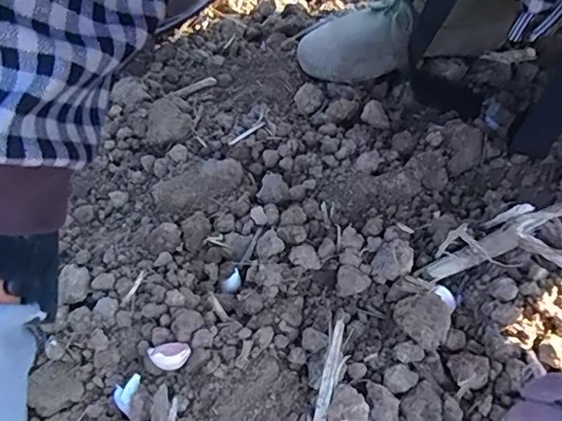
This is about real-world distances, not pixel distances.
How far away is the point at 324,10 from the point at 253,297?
407 mm

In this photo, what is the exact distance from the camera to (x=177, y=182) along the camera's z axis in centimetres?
46.8

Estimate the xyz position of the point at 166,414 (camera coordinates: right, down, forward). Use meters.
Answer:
(-0.076, 0.135, 0.337)

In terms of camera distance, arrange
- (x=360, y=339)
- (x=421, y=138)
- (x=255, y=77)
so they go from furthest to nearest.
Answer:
(x=255, y=77), (x=421, y=138), (x=360, y=339)

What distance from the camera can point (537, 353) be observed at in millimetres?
360

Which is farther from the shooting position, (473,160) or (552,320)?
(473,160)

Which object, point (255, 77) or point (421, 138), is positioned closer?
point (421, 138)

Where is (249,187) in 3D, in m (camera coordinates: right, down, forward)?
(-0.030, -0.022, 0.483)

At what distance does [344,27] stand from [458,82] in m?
0.14

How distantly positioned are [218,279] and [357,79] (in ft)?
0.86

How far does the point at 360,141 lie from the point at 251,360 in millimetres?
240

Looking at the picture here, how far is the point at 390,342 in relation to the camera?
386 mm

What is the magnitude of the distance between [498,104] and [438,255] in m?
0.20

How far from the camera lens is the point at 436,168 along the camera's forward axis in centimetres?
46.8

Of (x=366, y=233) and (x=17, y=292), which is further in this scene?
(x=366, y=233)

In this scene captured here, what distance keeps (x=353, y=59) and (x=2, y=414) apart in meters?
0.43

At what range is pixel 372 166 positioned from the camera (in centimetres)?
47.4

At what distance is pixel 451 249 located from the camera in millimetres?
413

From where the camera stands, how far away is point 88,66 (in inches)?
9.96

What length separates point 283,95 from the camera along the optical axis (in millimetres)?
548

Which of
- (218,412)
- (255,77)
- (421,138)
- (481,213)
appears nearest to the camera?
(218,412)

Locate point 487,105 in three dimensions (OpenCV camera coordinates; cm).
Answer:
(21.4, -10.9, 52.7)

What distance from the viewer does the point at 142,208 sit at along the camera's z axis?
0.47m
